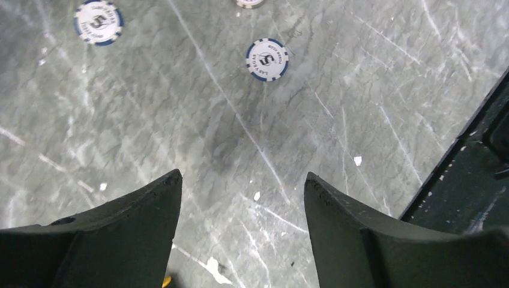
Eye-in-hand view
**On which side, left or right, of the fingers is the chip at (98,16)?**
Left.

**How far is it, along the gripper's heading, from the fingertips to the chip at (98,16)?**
Roughly 15.2 cm.

